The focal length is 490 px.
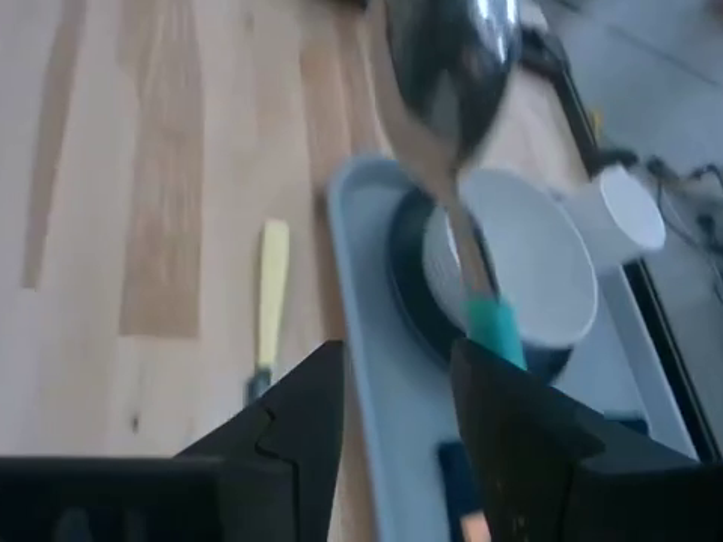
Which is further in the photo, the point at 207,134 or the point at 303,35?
the point at 303,35

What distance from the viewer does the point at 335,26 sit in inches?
19.92

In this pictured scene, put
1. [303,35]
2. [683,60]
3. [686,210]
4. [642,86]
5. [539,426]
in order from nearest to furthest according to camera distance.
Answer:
[539,426]
[303,35]
[686,210]
[642,86]
[683,60]

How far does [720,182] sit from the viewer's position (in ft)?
10.365

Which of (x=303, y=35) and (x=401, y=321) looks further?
(x=303, y=35)

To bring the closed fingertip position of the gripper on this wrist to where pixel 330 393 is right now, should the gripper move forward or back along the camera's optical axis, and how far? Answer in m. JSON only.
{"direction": "back", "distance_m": 0.028}

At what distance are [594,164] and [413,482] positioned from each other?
49.4 centimetres

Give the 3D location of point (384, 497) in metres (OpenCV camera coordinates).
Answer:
(0.014, 0.136, 0.292)

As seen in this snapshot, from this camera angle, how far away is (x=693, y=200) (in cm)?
303.0

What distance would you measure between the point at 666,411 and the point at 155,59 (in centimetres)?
55.3

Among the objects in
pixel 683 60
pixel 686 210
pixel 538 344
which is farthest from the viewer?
pixel 683 60

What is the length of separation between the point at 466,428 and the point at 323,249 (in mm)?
287

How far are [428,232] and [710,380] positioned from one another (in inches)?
99.29

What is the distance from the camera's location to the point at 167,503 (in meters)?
0.036

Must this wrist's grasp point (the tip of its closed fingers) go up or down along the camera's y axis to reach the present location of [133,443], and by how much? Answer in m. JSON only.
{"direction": "down", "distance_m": 0.073}

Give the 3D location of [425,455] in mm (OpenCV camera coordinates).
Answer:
(45, 129, 342)

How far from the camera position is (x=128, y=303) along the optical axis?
288mm

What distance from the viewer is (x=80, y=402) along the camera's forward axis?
0.254 m

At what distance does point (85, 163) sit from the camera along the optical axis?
0.311 meters

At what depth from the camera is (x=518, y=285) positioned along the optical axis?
42.1 centimetres

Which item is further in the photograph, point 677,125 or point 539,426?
point 677,125

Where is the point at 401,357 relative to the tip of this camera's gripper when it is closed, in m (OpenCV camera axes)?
(0.021, 0.045, 0.257)

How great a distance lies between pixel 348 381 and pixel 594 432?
0.279m

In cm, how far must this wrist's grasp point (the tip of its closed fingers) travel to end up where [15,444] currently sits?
22.5

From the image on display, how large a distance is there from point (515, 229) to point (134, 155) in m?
0.305

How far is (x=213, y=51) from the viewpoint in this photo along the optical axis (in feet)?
1.337

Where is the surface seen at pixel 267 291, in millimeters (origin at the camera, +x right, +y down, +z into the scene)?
(-63, 14, 326)
